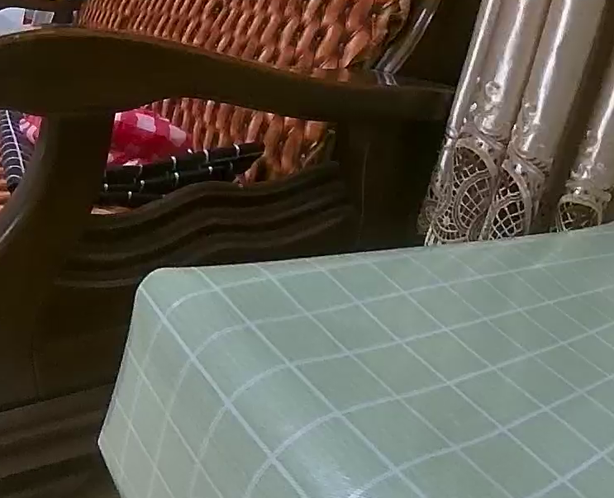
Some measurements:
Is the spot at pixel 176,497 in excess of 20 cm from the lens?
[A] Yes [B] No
[A]
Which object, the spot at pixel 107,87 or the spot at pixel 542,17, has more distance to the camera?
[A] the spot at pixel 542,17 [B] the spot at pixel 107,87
[A]
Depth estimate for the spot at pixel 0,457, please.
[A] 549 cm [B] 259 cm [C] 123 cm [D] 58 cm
[D]
